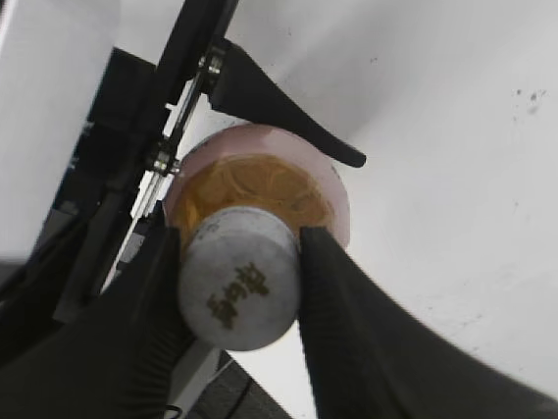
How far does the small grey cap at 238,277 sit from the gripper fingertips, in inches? roughly 0.6 in
